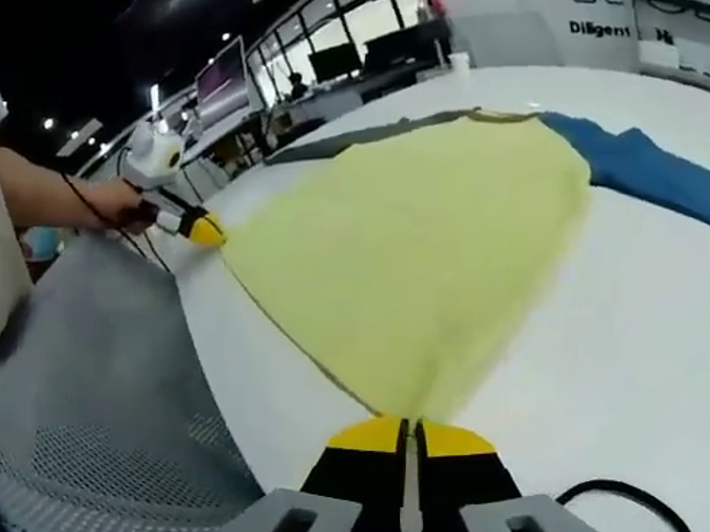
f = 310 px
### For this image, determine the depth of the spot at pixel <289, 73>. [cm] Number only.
507.1

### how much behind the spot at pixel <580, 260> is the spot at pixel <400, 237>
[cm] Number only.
8.8

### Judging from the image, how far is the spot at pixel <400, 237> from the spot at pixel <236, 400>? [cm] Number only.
16.9

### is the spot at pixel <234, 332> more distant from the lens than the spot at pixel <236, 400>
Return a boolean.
True

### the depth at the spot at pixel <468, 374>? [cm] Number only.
12.9

